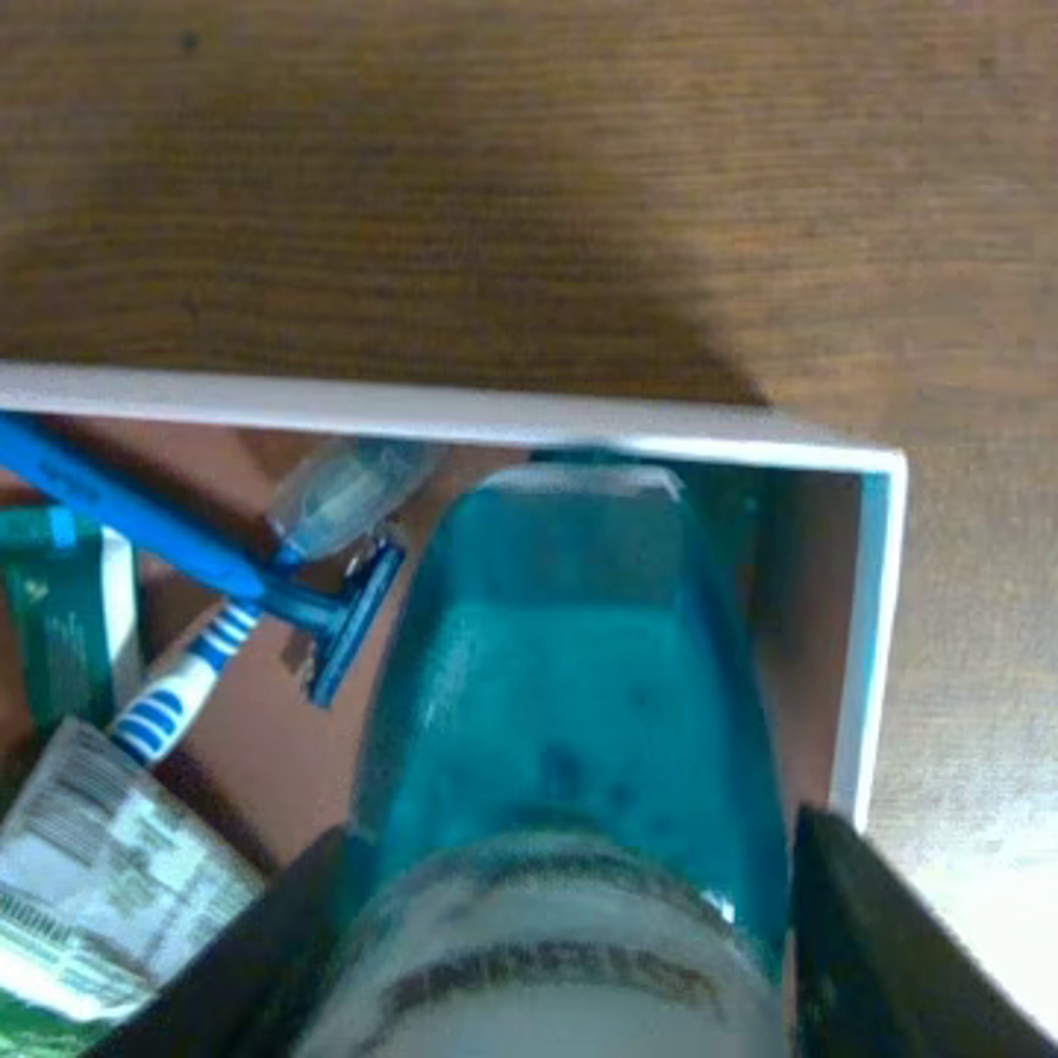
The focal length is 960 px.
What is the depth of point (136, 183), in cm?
20.3
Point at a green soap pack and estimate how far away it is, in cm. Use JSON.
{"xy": [66, 556], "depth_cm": 21.0}
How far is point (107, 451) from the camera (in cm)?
21.1
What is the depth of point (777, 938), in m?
0.077
